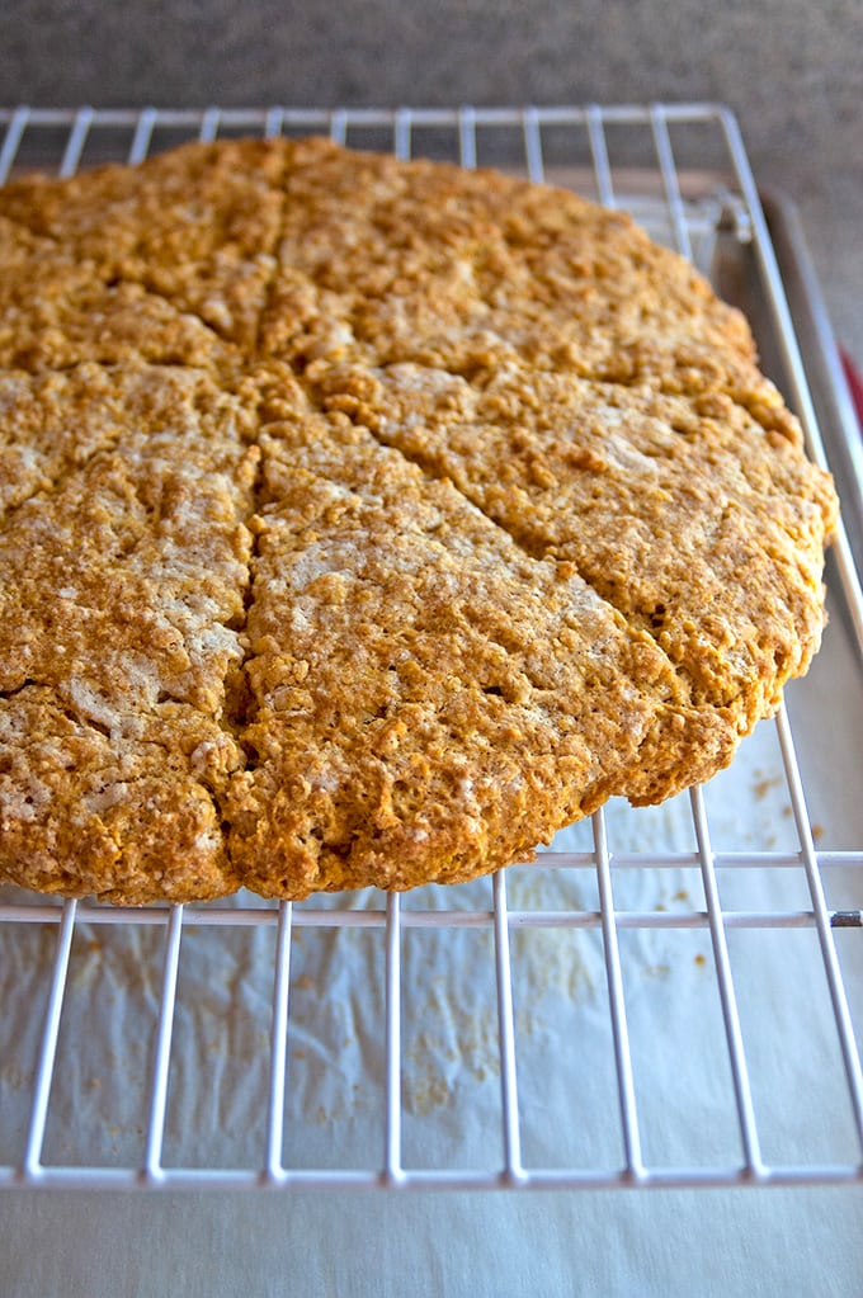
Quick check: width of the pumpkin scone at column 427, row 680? about 85 mm
